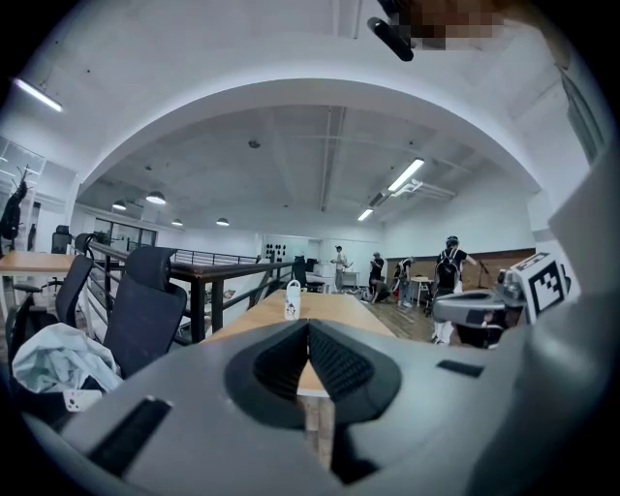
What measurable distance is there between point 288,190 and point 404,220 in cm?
436.1

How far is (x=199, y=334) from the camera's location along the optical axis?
52.8cm

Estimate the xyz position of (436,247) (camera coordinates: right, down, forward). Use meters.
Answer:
(3.437, 0.009, 3.210)

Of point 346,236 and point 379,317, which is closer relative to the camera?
point 379,317

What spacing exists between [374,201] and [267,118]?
321.0 cm

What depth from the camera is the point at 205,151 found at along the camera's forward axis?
281.5cm

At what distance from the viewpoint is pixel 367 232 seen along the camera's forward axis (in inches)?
227.96

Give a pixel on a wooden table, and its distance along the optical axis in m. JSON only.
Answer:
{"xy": [342, 313], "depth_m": 0.922}

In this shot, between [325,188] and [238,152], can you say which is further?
[325,188]

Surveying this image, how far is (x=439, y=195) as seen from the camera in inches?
104.62

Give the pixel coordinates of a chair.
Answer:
(145,302)

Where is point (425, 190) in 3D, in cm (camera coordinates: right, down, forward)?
(263.0, -128.6, 265.5)

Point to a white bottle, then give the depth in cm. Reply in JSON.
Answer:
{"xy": [292, 300], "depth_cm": 75.6}

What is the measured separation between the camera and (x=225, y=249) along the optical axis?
5527mm

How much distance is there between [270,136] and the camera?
2.54m

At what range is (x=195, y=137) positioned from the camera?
2.27 m

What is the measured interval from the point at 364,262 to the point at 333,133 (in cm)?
465.5

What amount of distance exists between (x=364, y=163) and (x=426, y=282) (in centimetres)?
356.0

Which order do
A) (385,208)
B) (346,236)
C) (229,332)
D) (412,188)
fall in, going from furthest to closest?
1. (346,236)
2. (385,208)
3. (412,188)
4. (229,332)

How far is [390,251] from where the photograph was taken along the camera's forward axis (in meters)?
5.51
